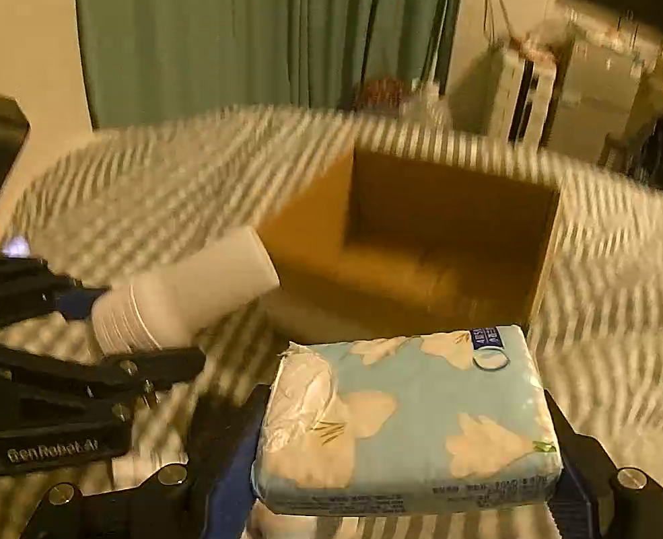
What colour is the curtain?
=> The curtain is green.
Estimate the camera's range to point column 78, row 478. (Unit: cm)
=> 22.4 centimetres from the camera.
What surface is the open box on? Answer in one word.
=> Bed
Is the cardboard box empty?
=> Yes, the box looks empty.
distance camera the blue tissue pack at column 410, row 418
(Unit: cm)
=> I'd estimate 9.2 centimetres.
